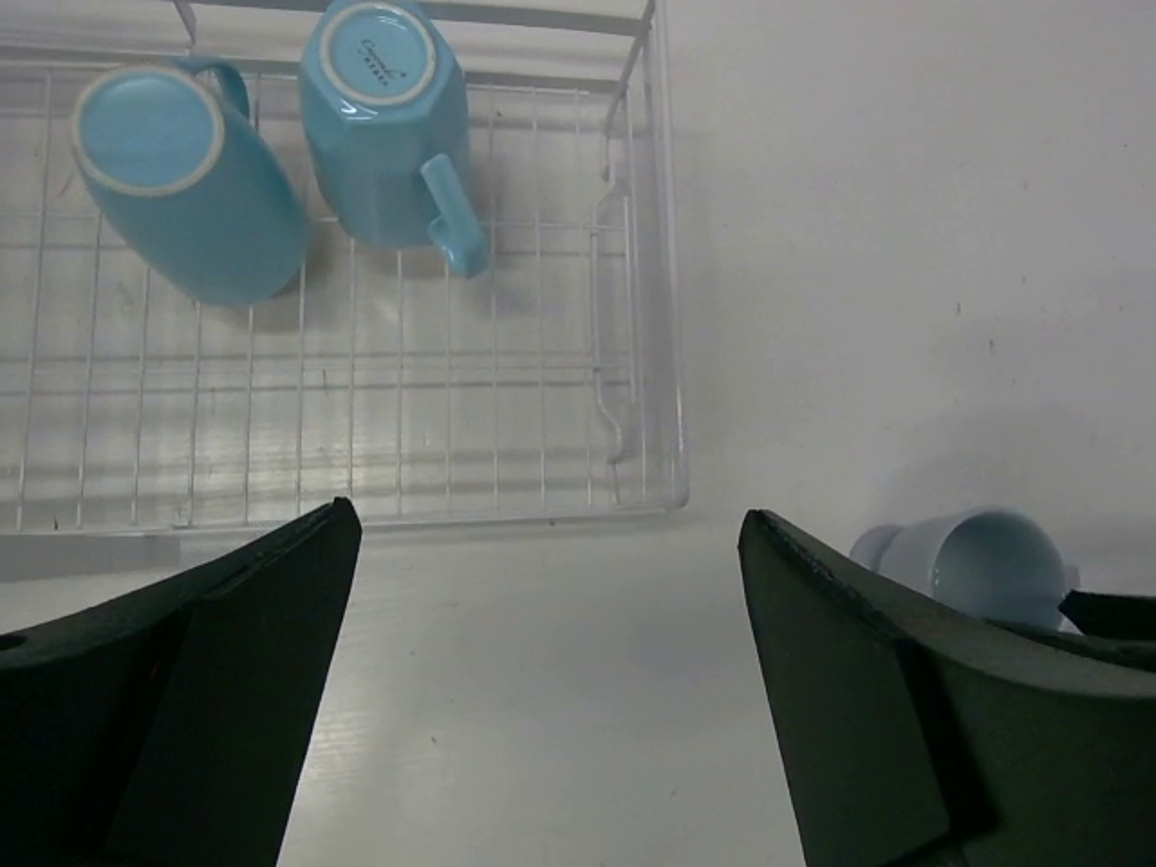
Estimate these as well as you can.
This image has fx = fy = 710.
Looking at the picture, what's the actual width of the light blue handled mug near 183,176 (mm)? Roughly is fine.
73

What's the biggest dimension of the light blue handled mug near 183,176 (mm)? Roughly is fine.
118

